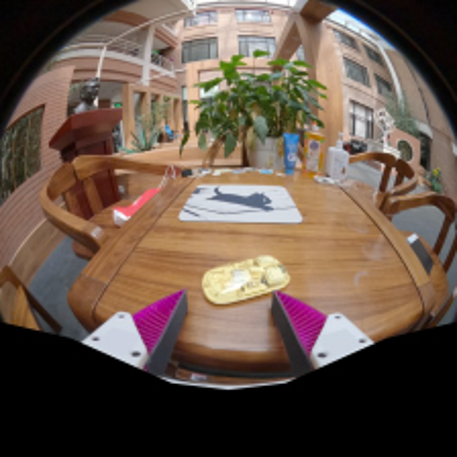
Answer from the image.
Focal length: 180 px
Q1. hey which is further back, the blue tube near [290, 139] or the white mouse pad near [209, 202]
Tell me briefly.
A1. I'd go with the blue tube.

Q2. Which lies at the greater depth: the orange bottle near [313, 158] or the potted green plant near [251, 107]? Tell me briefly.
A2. The potted green plant is the more distant one.

